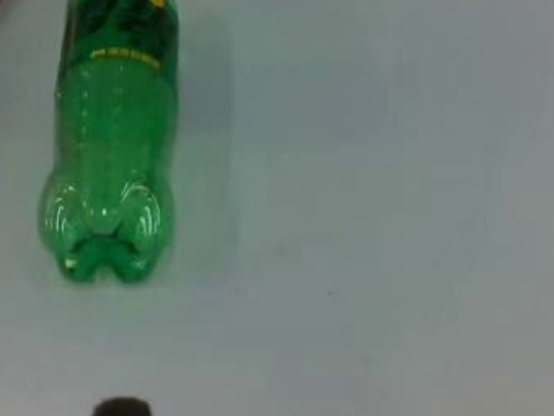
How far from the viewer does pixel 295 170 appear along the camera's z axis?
51.3 centimetres

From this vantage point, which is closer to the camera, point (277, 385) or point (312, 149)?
point (277, 385)

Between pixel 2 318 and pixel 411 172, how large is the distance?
0.710 feet

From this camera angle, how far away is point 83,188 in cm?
43.9

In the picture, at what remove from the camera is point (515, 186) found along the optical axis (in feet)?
1.68

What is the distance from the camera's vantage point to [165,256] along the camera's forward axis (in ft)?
1.56

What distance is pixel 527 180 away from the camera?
0.51m

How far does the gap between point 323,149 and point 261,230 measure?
0.06 m

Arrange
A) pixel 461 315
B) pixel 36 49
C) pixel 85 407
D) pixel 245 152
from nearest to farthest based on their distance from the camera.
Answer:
pixel 85 407 → pixel 461 315 → pixel 245 152 → pixel 36 49

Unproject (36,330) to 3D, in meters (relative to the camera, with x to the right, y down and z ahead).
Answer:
(-0.109, 0.056, 0.447)

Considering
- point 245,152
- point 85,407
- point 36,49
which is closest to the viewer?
point 85,407

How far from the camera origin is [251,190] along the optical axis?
50.3cm

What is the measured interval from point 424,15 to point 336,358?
0.784 feet

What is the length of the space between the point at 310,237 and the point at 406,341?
7.0 centimetres

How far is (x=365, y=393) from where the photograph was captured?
434 millimetres

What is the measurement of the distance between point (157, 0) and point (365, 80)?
124 millimetres

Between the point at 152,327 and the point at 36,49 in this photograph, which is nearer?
the point at 152,327

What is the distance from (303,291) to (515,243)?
10.6cm

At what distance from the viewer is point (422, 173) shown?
514mm

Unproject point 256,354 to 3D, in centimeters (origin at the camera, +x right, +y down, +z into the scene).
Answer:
(-0.9, 6.5, 44.4)

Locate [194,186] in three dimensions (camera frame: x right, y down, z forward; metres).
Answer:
(-0.042, -0.011, 0.504)

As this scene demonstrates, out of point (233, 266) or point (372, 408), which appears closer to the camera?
point (372, 408)

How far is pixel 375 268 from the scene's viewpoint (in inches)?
18.74
